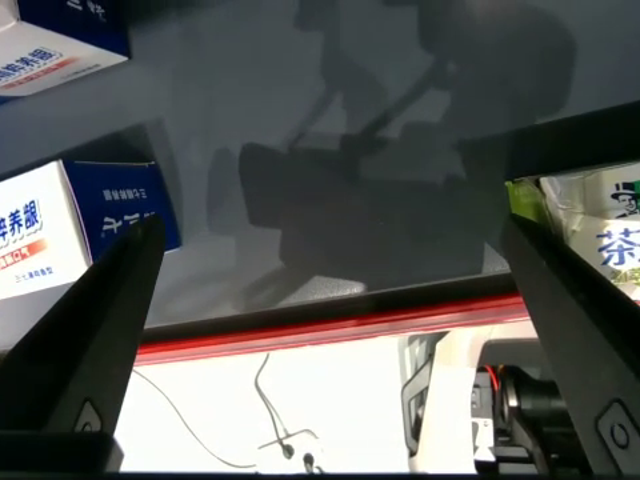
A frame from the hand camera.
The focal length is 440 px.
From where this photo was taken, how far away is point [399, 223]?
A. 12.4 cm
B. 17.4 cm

B.

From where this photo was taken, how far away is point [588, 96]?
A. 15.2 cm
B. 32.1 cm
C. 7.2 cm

A.

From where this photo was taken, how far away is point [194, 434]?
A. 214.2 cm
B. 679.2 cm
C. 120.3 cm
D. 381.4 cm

C.

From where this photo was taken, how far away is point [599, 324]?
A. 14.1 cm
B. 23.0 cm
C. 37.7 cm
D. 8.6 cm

D.

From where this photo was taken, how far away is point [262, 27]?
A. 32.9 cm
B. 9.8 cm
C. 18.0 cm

C.

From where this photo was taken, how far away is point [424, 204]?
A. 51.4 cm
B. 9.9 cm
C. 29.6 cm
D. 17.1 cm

D.

